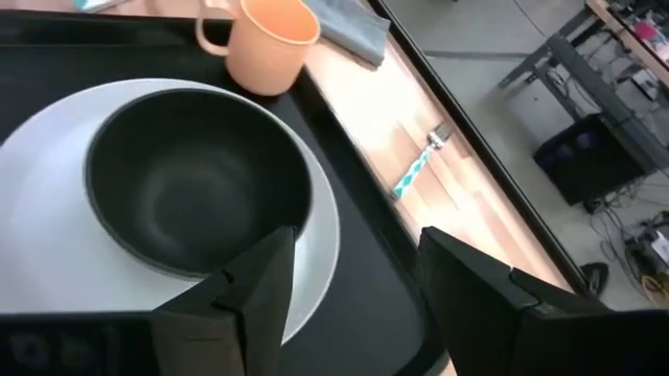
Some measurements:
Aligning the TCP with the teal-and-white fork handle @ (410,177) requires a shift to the right.
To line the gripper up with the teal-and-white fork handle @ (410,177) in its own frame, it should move 9 cm to the right and 9 cm down.
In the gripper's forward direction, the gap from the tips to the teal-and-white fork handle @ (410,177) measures 33 cm.
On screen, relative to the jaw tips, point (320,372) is lower.
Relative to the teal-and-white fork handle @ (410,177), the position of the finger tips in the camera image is lower.
